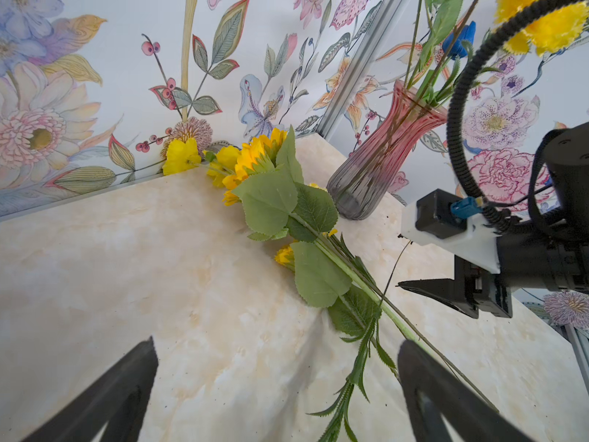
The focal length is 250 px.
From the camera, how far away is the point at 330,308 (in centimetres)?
32.6

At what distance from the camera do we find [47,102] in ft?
0.69

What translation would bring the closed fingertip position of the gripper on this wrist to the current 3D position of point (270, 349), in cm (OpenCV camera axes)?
(-2.0, 8.0, 17.0)

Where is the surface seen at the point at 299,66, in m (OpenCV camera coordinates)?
(0.008, -0.277, 0.469)

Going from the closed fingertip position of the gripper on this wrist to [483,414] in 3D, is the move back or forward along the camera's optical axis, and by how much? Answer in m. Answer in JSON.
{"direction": "back", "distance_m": 0.030}

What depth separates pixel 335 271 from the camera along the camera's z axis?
31.6 cm

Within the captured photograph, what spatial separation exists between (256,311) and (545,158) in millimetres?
283

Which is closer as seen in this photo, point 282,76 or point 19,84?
point 19,84

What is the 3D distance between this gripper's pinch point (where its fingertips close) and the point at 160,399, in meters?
0.17

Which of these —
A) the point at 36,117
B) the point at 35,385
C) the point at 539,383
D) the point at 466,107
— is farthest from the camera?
the point at 466,107

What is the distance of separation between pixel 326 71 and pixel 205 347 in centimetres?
56.0

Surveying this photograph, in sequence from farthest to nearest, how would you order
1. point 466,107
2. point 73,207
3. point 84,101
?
point 466,107
point 73,207
point 84,101

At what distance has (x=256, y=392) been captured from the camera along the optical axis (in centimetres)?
23.4

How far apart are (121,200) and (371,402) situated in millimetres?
364

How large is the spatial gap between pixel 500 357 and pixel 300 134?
58.5 cm

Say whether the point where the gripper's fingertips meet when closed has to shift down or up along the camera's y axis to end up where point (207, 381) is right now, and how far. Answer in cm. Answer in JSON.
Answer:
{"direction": "down", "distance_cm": 8.7}

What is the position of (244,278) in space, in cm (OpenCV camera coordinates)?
(-6.3, 6.6, 30.4)

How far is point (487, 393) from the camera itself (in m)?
0.36

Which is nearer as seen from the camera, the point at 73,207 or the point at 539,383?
the point at 73,207

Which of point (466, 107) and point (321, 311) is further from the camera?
point (466, 107)

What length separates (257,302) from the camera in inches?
11.48

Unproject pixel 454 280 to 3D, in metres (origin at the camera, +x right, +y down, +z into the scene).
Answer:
(0.159, 0.056, 0.262)

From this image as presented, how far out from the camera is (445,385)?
0.07 metres

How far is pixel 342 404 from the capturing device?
0.823 ft

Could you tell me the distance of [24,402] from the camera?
0.534 feet

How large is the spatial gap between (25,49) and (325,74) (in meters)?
0.52

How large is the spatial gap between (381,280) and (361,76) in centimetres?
49.6
